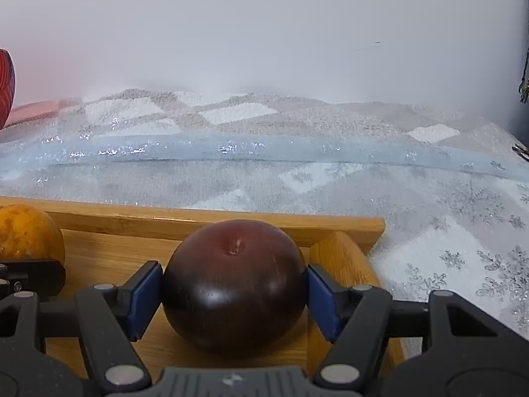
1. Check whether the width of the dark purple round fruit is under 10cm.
yes
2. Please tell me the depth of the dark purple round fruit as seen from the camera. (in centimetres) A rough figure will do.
12cm
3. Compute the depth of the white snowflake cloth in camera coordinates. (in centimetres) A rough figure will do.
24cm
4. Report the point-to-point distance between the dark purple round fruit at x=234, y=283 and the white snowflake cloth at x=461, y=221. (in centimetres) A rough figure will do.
21cm
